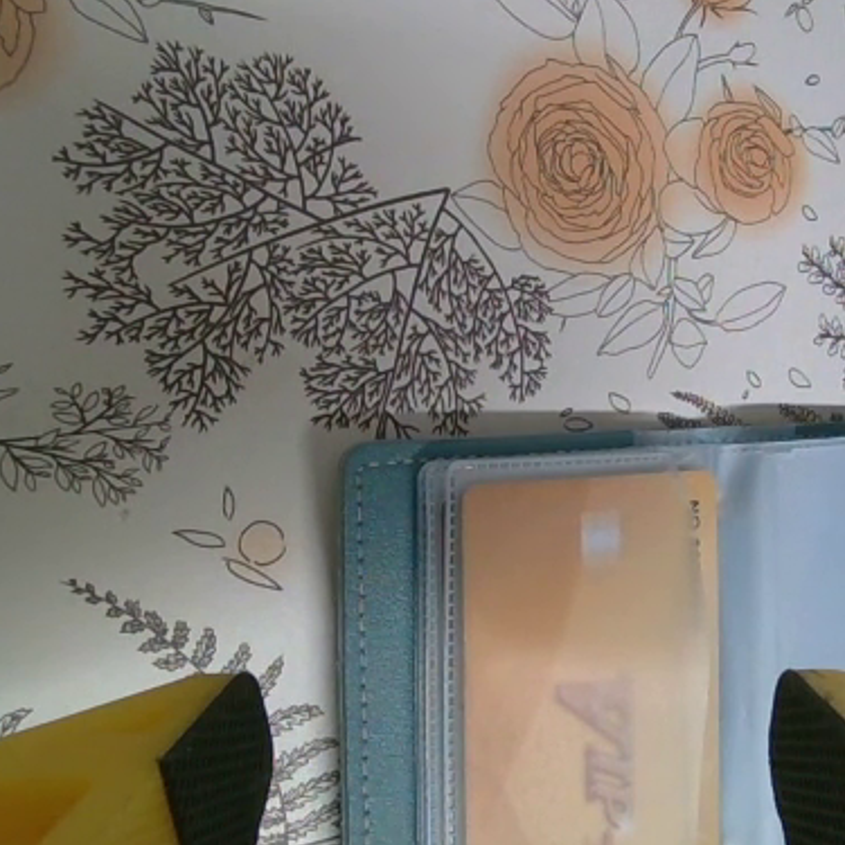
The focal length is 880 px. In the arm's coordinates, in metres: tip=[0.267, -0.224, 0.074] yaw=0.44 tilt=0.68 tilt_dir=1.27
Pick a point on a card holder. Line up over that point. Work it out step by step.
Card holder: at (377, 686)
Going straight down, the gripper lands at: (357, 617)
Gap right in the picture ≈ 0.003 m
Gap up in the picture ≈ -0.012 m
Picture right, in the arm's axes = (cos(yaw), sin(yaw)) = (cos(0.44), sin(0.44)) = (0.905, 0.426)
Picture up, in the arm's axes = (-sin(yaw), cos(yaw)) = (-0.426, 0.905)
Move = gap right · picture right + gap up · picture up = 0.003 · (0.905, 0.426) + (-0.012) · (-0.426, 0.905) = (0.008, -0.010) m
New position = tip + move = (0.267, -0.224) + (0.008, -0.010) = (0.275, -0.234) m
Distance to move = √(0.008² + (-0.010)²) = 0.013 m
Lined up to begin with (within 0.02 m)? 0.013 < 0.02, so yes
